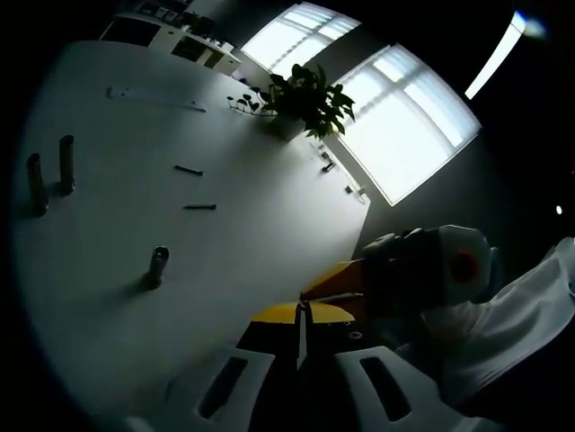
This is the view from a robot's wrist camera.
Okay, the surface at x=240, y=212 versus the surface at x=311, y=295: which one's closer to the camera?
the surface at x=311, y=295

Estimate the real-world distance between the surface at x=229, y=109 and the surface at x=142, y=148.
445 mm

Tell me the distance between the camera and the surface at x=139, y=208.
166 mm

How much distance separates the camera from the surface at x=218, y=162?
341 mm

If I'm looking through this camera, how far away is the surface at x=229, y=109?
553 mm

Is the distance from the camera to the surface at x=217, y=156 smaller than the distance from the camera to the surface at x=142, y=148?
no

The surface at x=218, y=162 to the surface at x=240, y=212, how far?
124 mm

